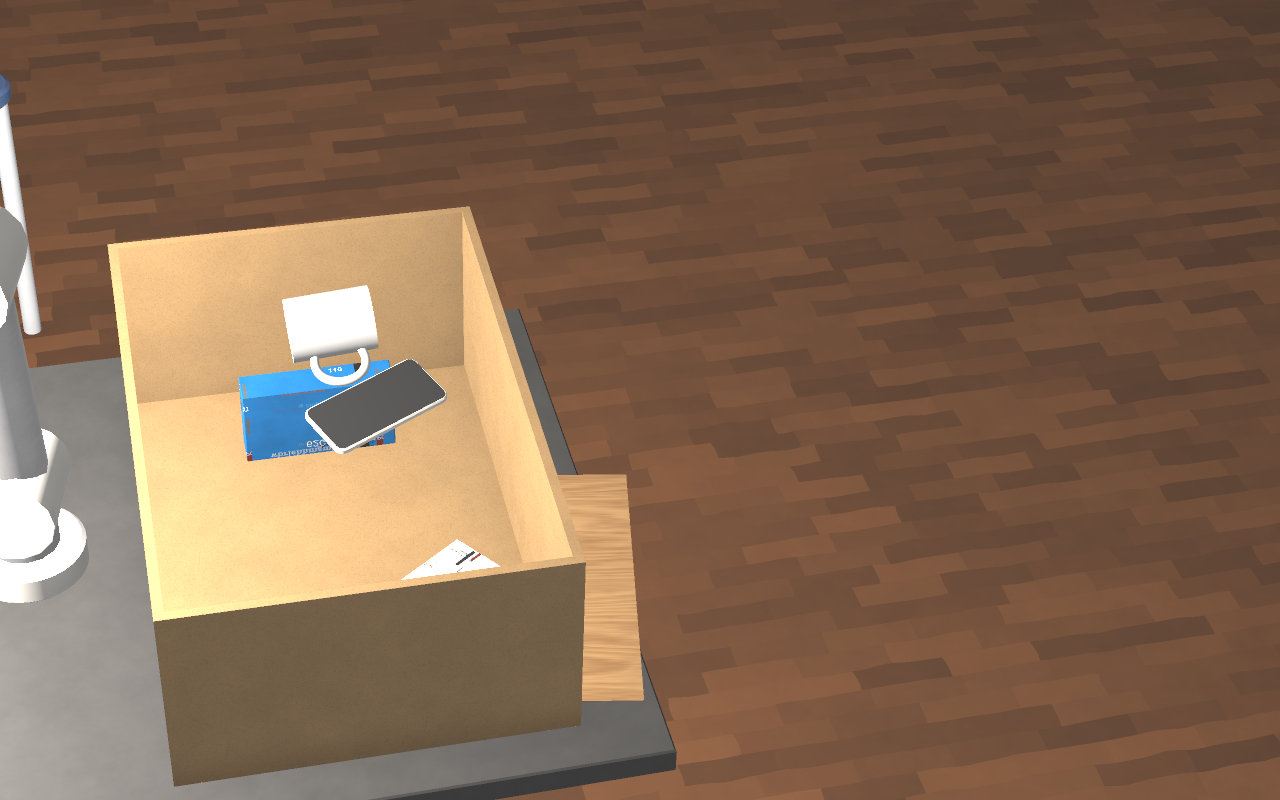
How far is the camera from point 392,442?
107.20 inches

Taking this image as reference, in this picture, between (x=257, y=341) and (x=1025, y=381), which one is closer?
(x=257, y=341)

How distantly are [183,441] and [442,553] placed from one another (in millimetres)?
408

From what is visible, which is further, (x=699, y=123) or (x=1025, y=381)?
(x=699, y=123)

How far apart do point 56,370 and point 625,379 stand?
4.190 ft

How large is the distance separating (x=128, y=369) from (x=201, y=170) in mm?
1926

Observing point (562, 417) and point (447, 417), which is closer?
point (447, 417)

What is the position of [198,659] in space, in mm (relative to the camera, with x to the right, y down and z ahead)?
(-406, 239, 2222)

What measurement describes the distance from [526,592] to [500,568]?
0.037 m

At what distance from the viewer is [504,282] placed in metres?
4.101

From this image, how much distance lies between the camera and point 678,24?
4.798m

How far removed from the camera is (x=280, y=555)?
2573 millimetres

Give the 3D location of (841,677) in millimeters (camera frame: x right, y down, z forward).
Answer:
(283, 390, 3397)

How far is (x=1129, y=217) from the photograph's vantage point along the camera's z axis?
170.16 inches

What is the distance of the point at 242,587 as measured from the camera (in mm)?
2532

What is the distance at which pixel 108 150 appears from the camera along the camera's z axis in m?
4.372

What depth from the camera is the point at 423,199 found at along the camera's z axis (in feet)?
14.062
